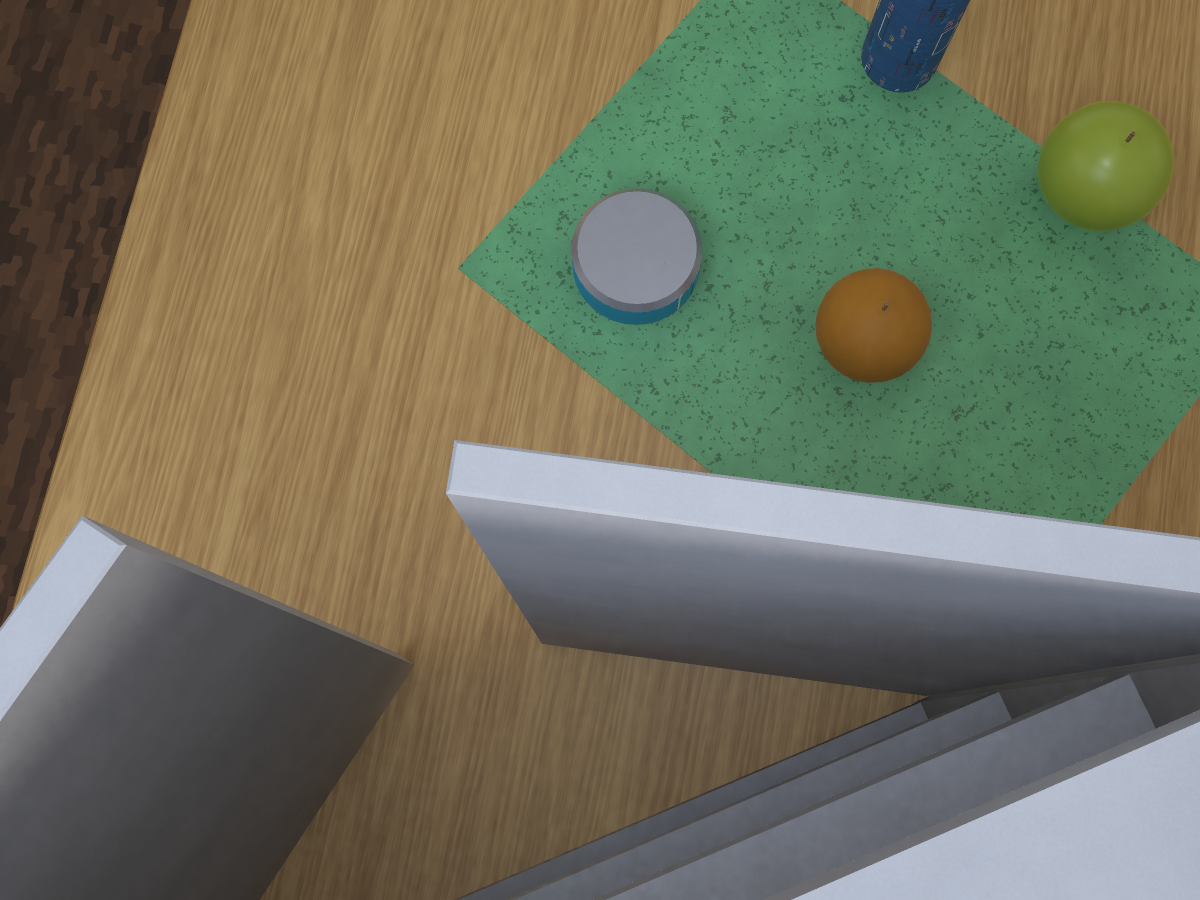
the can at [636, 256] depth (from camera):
859 mm
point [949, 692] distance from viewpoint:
787 mm
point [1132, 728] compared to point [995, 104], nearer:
Point [1132, 728]
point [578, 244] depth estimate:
861 mm
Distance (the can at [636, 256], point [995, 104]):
281 mm
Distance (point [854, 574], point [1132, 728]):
176 mm
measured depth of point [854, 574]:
377 mm
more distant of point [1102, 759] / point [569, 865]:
Point [569, 865]
